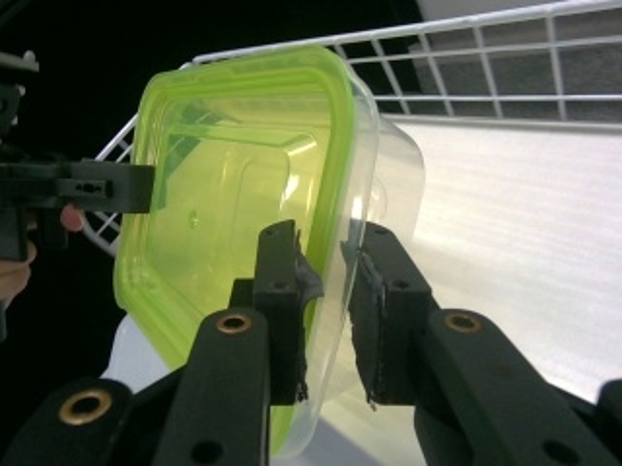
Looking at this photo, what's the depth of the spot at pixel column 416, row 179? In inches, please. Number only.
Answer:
6.4
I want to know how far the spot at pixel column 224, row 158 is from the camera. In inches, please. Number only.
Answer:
7.3
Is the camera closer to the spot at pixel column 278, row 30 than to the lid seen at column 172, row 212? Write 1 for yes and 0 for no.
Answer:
0
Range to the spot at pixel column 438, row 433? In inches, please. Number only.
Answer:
2.7
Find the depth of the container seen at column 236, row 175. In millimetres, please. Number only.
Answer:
183
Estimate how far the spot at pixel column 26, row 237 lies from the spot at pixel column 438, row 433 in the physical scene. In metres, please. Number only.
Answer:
0.212
